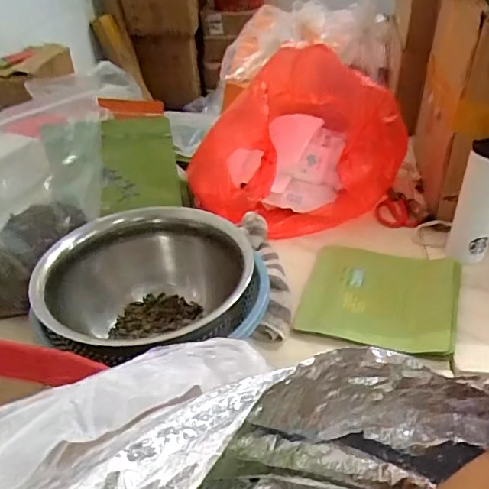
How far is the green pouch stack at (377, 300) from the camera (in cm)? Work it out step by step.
Edges: (302, 292), (457, 310)
Real size ~ 25.8 cm
Apparent size = sqrt((457 - 302)**2 + (310 - 292)**2) = 156 px
Focal length ~ 510 px
Distance from the camera = focal length * real size / apparent size = 510 * 25.8 / 156 = 84.3 cm
